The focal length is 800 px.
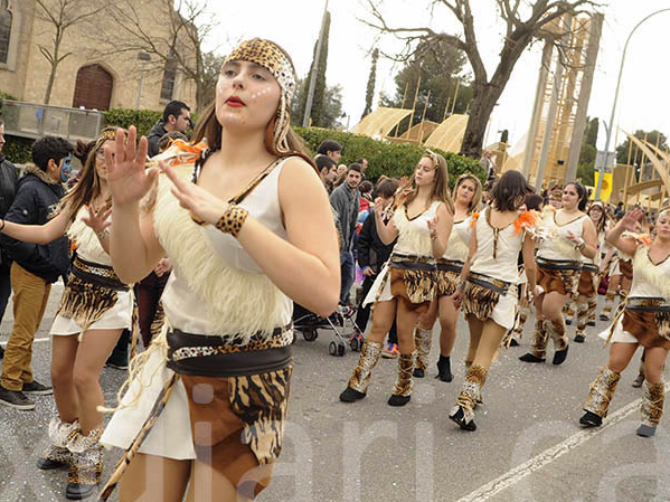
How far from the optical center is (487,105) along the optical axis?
25751mm

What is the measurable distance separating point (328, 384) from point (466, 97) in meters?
56.0

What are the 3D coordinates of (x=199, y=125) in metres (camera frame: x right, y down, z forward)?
(-0.45, -0.42, 2.69)

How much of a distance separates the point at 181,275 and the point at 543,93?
33.8 metres

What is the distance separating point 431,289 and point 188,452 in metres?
4.64

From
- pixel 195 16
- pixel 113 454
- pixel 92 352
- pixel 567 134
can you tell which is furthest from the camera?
pixel 567 134

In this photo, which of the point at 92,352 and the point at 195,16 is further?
the point at 195,16

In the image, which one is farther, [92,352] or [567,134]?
[567,134]

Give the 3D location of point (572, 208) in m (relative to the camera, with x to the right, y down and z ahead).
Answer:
(3.02, -0.54, 10.47)

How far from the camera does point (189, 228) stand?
7.74 ft

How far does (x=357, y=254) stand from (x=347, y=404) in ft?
10.6

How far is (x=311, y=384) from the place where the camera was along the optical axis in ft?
23.5

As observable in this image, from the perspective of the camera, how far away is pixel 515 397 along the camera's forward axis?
767 cm

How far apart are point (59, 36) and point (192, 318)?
35789 mm

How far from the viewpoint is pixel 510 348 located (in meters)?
10.6

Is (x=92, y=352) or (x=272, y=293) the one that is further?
(x=92, y=352)

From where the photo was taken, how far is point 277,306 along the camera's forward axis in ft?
8.01

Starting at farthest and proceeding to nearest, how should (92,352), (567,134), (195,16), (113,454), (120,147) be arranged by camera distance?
(567,134) > (195,16) > (113,454) > (92,352) > (120,147)

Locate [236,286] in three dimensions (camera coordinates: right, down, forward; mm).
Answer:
(-290, 105, 2352)

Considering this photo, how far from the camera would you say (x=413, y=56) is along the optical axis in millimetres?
25959

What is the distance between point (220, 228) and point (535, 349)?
8.19 m

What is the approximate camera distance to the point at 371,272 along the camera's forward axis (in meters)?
9.29

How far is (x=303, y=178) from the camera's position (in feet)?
7.76
